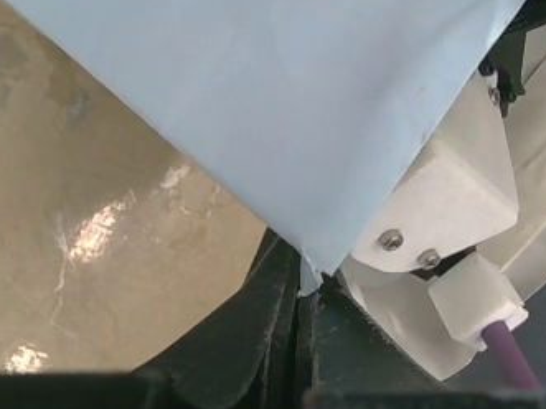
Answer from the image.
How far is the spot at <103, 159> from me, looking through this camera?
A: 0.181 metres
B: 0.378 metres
B
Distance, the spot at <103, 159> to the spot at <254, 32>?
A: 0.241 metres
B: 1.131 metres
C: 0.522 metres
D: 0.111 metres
A
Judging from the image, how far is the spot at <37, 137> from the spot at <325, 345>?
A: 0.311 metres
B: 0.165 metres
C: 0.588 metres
A
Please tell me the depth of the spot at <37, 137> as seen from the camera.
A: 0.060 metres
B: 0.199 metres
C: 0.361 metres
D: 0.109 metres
C
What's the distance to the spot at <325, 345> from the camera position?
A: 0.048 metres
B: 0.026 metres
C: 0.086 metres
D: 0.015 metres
C
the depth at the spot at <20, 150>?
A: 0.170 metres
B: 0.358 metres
B
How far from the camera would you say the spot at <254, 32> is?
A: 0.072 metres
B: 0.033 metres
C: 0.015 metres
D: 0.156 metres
D
